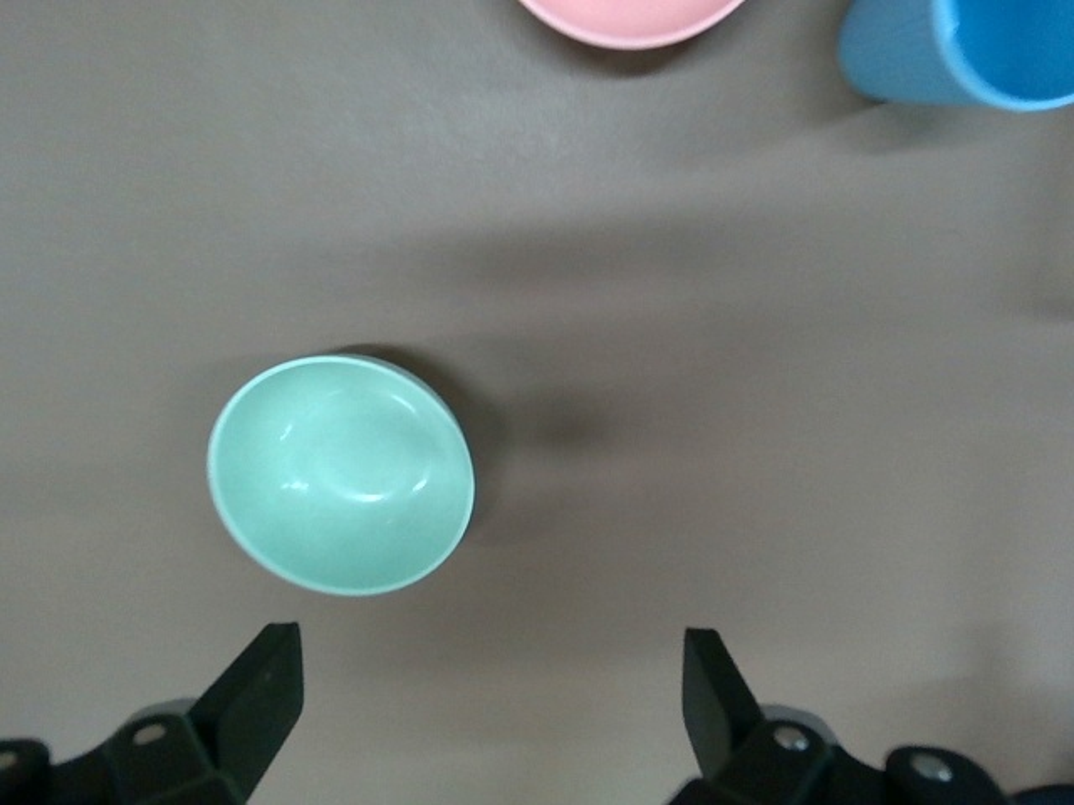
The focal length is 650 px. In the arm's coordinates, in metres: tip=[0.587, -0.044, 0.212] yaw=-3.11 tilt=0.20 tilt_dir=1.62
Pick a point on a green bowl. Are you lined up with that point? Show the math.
Green bowl: pixel (341, 468)
Where the gripper would land: (516, 389)
Offset right in the picture: about -0.104 m
Offset up in the picture: about -0.045 m
Picture right, in the arm's axes = (cos(yaw), sin(yaw)) = (cos(-3.11), sin(-3.11)) = (-1.000, -0.032)
Picture up, in the arm's axes = (-sin(yaw), cos(yaw)) = (0.032, -1.000)
Move = offset right * picture right + offset up * picture up = -0.104 * (-1.000, -0.032) + (-0.045) * (0.032, -1.000) = (0.103, 0.048) m
Target = tip + move = (0.587, -0.044) + (0.103, 0.048) = (0.690, 0.004) m
Length of the move = sqrt(0.103^2 + 0.048^2) = 0.114 m
Lined up (within 0.02 m)? 0.114 >= 0.02, so no
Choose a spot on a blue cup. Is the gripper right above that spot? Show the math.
Blue cup: pixel (1001, 54)
Where the gripper would land: (516, 389)
Offset right in the picture: about 0.216 m
Offset up in the picture: about 0.163 m
Picture right, in the arm's axes = (cos(yaw), sin(yaw)) = (cos(-3.11), sin(-3.11)) = (-1.000, -0.032)
Picture up, in the arm's axes = (-sin(yaw), cos(yaw)) = (0.032, -1.000)
Move = offset right * picture right + offset up * picture up = 0.216 * (-1.000, -0.032) + 0.163 * (0.032, -1.000) = (-0.211, -0.170) m
Target = tip + move = (0.587, -0.044) + (-0.211, -0.170) = (0.376, -0.214) m
Length of the move = sqrt((-0.211)^2 + (-0.170)^2) = 0.271 m
Lined up (within 0.02 m)? 0.271 >= 0.02, so no
